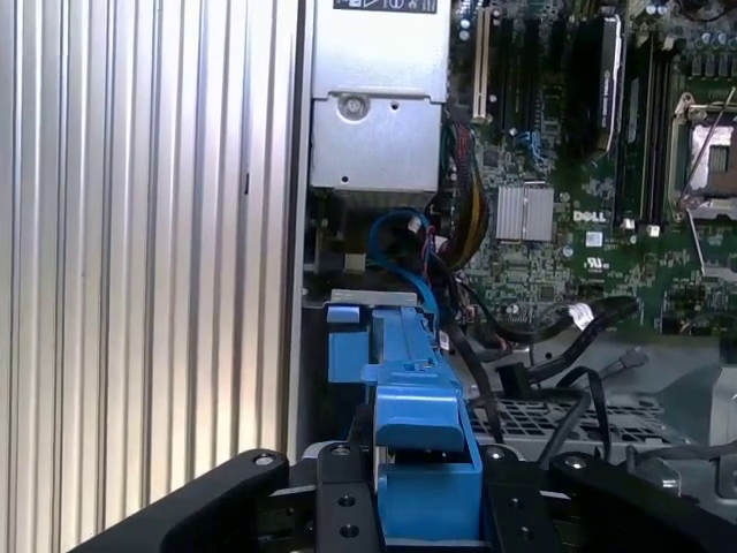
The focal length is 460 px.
depth order pixel (625, 118) vs pixel (78, 519) - farther	Pixel (78, 519).
depth order pixel (99, 377) vs pixel (328, 68) - farther	Pixel (99, 377).
pixel (137, 167) distance from lens	38.9 cm.
distance camera to pixel (59, 497)	40.4 cm.
pixel (73, 480) z-depth	40.1 cm.
